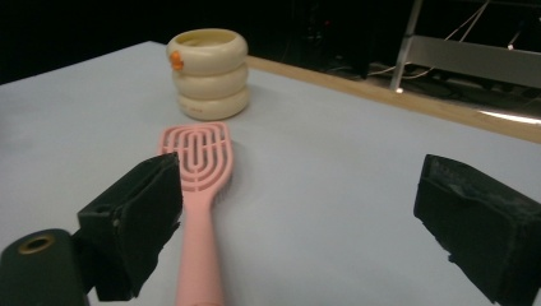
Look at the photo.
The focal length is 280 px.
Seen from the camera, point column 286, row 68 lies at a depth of 57.7 centimetres.
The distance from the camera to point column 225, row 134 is 29.5 centimetres.
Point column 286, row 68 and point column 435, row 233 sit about 53.4 centimetres from each other.
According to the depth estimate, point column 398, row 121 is 37.5 centimetres from the camera.
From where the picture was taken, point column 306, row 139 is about 34.5 centimetres away.
